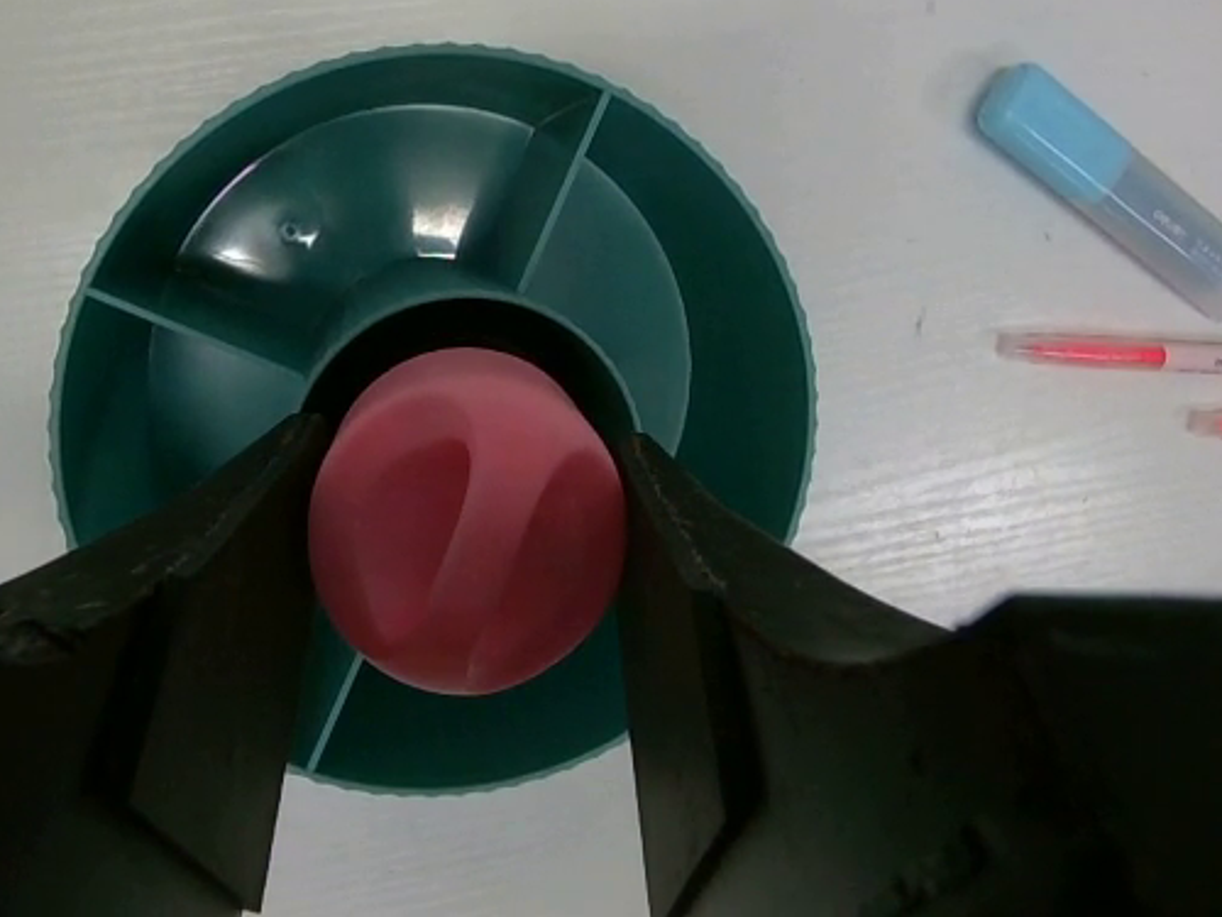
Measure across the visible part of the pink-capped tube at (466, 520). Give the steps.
True size ≈ 4.6 cm
Opposite edges: (466, 348), (466, 695)
Size in pixels = 695 - 348 = 347 px
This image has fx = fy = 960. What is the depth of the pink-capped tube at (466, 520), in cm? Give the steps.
Depth = focal length · true size / size in pixels = 960 · 4.6 / 347 = 12.7 cm
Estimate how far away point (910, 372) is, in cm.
30.0
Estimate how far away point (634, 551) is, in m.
0.12
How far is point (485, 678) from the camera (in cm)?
12.3
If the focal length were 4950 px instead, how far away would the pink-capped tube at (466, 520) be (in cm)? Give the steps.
Depth = focal length · true size / size in pixels = 4950 · 4.6 / 347 = 65.6 cm
